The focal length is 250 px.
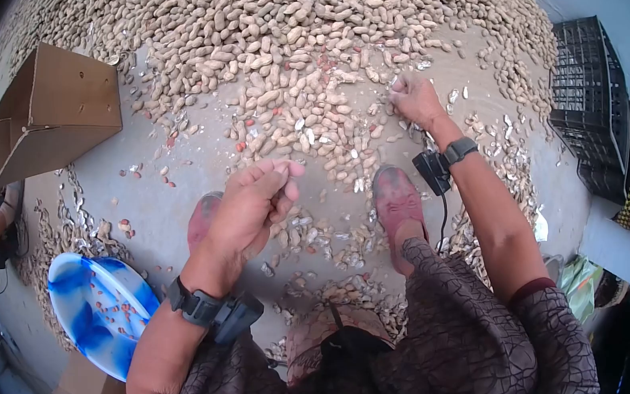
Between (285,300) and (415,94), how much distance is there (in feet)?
1.540

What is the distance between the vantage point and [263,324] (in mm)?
505

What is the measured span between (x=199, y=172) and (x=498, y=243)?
0.492m

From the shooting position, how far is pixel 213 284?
0.198 meters

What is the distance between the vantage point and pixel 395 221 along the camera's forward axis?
427 mm

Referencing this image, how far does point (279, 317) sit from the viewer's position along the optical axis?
506mm

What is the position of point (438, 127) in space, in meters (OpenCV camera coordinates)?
(0.174, -0.101, 0.310)

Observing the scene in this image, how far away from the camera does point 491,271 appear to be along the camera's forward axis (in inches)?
9.74

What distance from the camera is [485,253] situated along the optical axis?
26.2 cm

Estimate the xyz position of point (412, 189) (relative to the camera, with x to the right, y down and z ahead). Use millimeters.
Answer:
(188, -16, 447)

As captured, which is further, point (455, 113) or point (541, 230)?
point (541, 230)

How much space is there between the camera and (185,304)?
18.4cm

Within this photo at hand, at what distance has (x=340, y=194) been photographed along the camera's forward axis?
18.49 inches

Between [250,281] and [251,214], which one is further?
[250,281]

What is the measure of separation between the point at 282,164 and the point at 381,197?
0.780ft

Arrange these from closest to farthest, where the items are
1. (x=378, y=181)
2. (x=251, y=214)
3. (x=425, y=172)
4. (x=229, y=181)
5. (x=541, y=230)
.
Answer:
(x=251, y=214), (x=229, y=181), (x=425, y=172), (x=378, y=181), (x=541, y=230)

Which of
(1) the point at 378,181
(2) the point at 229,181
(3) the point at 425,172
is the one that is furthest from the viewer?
(1) the point at 378,181

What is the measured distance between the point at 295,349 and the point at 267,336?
11.0cm

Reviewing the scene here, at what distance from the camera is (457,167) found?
296mm

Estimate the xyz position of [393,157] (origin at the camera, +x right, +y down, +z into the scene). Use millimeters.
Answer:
(153, -78, 462)

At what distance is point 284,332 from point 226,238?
41.6 cm

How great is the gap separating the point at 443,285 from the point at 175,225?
46.9cm
